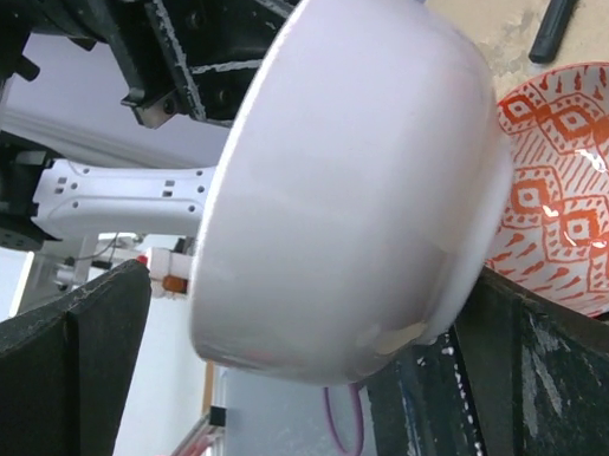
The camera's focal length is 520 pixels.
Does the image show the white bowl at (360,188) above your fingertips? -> Yes
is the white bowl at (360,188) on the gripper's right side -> Yes
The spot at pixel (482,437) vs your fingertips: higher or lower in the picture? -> Lower
